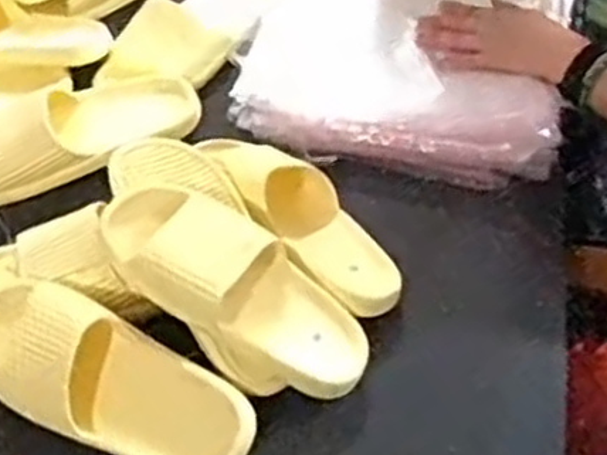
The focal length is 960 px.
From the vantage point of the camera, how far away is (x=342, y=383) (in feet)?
2.653

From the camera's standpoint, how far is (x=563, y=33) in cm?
109.6

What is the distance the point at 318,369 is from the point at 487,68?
460 millimetres

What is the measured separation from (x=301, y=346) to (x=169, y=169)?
195 mm

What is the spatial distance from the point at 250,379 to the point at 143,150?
221mm

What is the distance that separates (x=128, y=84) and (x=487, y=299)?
438mm

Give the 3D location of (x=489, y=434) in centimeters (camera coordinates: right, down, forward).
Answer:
(18.9, 20.9, 98.3)

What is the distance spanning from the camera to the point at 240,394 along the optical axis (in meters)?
0.787

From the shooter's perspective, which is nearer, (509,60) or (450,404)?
(450,404)

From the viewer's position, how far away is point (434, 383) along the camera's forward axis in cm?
99.0

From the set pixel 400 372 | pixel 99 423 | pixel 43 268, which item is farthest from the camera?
pixel 400 372

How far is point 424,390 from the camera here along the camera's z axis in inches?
38.74

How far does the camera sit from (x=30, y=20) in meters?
1.075

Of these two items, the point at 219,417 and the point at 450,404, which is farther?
the point at 450,404

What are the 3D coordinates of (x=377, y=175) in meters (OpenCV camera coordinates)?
(0.078, -0.055, 1.005)

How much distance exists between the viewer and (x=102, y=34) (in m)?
1.074

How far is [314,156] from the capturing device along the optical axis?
0.997m

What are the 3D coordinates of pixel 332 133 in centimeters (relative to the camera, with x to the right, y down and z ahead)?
(3.0, -9.7, 99.1)

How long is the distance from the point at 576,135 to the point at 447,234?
32.3 cm

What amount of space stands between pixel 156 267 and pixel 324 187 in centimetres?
20.1

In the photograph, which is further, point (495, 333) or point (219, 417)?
point (495, 333)

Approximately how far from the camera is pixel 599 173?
48.04 inches

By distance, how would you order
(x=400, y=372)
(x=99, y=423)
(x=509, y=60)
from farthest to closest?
(x=509, y=60)
(x=400, y=372)
(x=99, y=423)
